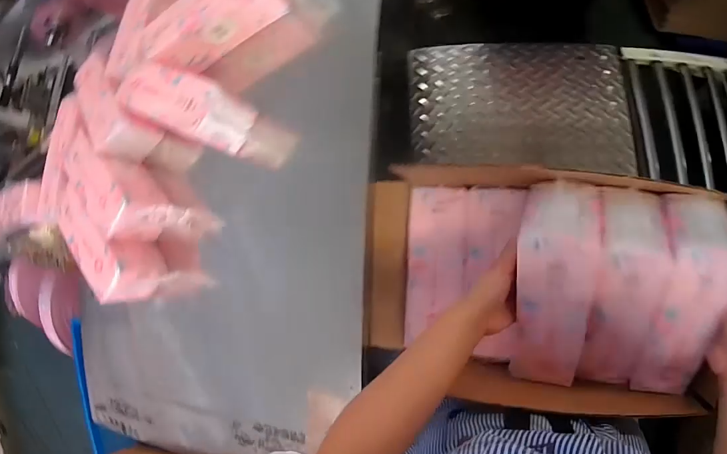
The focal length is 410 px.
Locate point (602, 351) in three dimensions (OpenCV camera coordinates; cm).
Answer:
(31.2, 15.3, 45.3)

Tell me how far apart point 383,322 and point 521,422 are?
0.882ft

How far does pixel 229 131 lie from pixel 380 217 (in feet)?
0.903

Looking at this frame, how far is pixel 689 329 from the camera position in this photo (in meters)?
0.349

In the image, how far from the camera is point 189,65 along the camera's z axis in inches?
26.40

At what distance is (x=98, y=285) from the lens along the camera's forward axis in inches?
23.24

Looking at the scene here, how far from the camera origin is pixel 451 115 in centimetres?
86.3

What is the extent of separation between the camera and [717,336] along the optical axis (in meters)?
0.324

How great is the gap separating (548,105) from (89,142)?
36.02 inches

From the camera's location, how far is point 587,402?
42.5cm

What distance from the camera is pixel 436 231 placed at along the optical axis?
59.0cm

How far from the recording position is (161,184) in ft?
2.435

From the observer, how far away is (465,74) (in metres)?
0.864

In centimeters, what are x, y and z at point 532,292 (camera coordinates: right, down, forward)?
(18.5, 6.9, 41.9)

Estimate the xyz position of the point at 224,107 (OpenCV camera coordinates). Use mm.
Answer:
(-208, -183, 572)

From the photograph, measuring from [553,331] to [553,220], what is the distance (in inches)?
5.41

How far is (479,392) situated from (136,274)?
1.872 ft

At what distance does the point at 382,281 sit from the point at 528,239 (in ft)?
0.881
